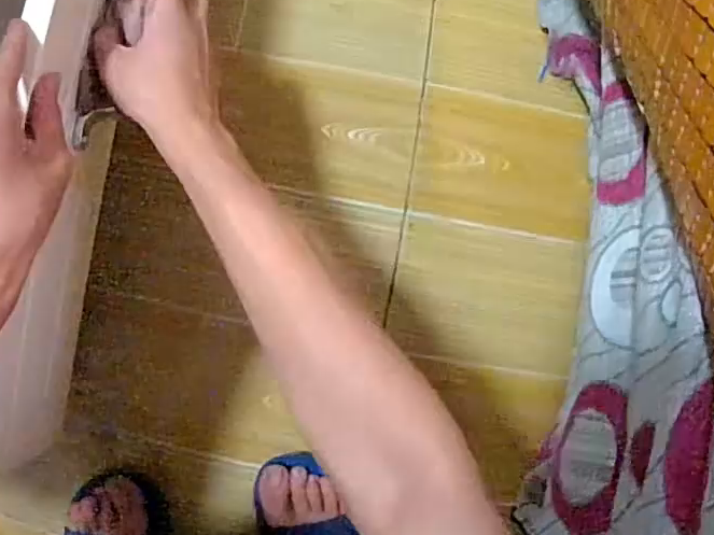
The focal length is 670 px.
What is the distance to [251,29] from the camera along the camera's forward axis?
663mm

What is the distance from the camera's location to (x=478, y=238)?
2.115 feet

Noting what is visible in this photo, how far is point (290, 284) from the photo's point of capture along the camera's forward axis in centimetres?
35.1

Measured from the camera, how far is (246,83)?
65.5 cm

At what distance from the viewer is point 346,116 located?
2.126 ft

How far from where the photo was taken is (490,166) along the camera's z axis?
0.65 m

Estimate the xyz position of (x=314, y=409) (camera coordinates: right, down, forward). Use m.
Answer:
(-0.020, 0.073, 0.337)

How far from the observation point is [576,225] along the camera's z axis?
0.65 meters

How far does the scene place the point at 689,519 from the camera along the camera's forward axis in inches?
13.44

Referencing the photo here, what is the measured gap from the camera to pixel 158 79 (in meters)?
0.39
